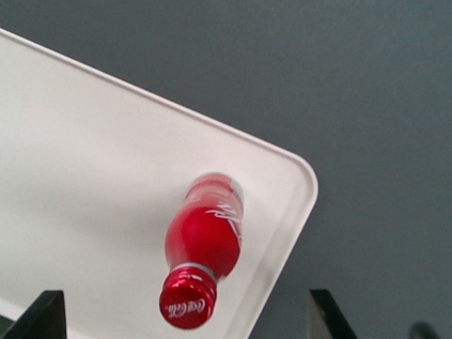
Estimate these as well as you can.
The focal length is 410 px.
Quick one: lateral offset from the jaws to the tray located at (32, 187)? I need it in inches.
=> 5.9 inches to the left
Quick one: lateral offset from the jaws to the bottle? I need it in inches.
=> 0.3 inches to the right
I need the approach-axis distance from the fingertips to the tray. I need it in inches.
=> about 8.4 inches
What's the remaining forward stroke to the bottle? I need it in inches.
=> about 2.1 inches
